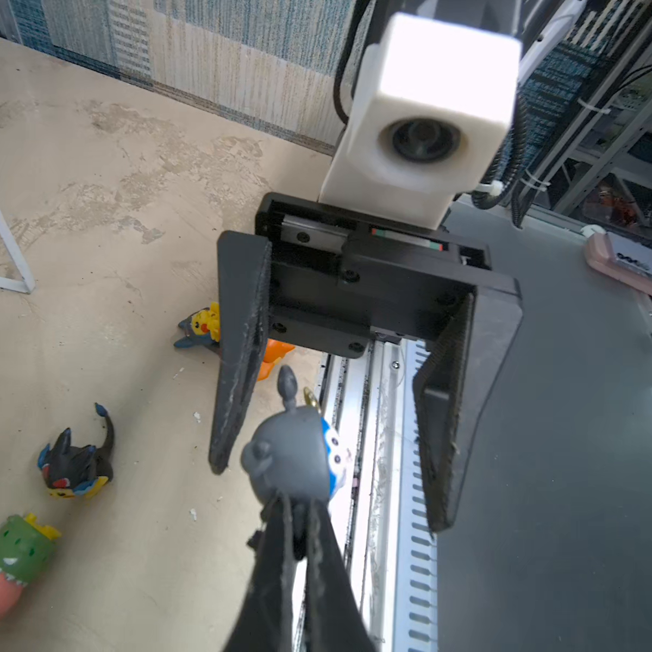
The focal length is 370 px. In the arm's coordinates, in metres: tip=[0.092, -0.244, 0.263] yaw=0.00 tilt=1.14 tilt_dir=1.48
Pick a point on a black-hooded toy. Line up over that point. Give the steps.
Black-hooded toy: at (75, 469)
Spot straight below the gripper: (241, 593)
Offset right in the image ≈ -0.129 m
Offset up in the image ≈ 0.064 m
Image right, in the arm's axes = (cos(yaw), sin(yaw)) = (cos(0.00), sin(0.00)) = (1.000, 0.000)
Image up, in the arm's axes = (-sin(yaw), cos(yaw)) = (0.000, 1.000)
Move = offset right × image right + offset up × image up = -0.129 × (1.000, 0.000) + 0.064 × (0.000, 1.000) = (-0.129, 0.064) m
Goal = tip + move = (0.092, -0.244) + (-0.129, 0.064) = (-0.037, -0.180) m
Distance to move = √((-0.129)² + 0.064²) = 0.144 m
Lined up before the move (within 0.02 m)? 0.144 ≥ 0.02, so no
